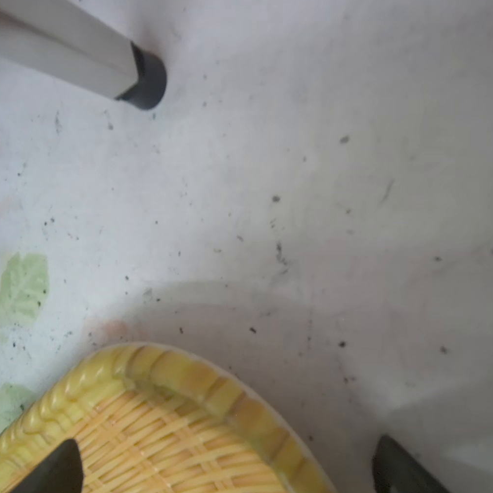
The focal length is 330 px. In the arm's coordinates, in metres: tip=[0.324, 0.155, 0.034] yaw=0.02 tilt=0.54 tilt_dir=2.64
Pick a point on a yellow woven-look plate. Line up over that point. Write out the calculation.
Yellow woven-look plate: at (198, 469)
Where the gripper would land: (231, 444)
Offset right in the image ≈ -0.013 m
Offset up in the image ≈ -0.014 m
Image right, in the arm's axes = (cos(yaw), sin(yaw)) = (cos(0.02), sin(0.02)) = (1.000, 0.020)
Image up, in the arm's axes = (-sin(yaw), cos(yaw)) = (-0.020, 1.000)
Move = offset right × image right + offset up × image up = -0.013 × (1.000, 0.020) + (-0.014) × (-0.020, 1.000) = (-0.013, -0.014) m
Goal = tip + move = (0.324, 0.155) + (-0.013, -0.014) = (0.311, 0.141) m
Distance to move = √((-0.013)² + (-0.014)²) = 0.019 m
Lined up already (within 0.02 m)? 0.019 < 0.02, so yes
